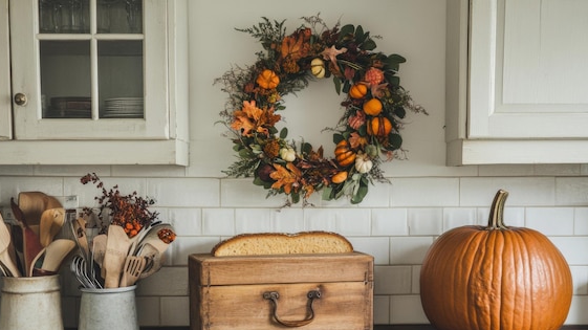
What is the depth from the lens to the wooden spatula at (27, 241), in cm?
187.1
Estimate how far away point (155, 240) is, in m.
1.926
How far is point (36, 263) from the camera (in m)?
1.862
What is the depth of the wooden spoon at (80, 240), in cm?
191.1
